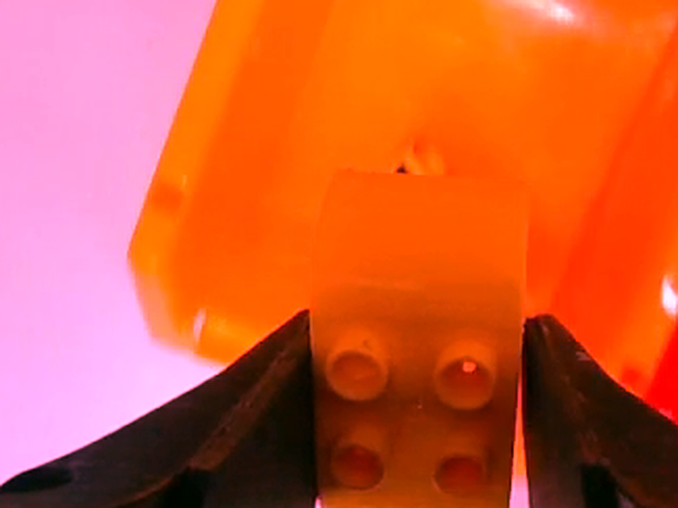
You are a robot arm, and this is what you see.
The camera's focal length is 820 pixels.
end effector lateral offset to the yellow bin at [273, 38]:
0.037 m to the left
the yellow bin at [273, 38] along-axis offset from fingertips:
0.076 m
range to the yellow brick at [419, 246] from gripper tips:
0.031 m
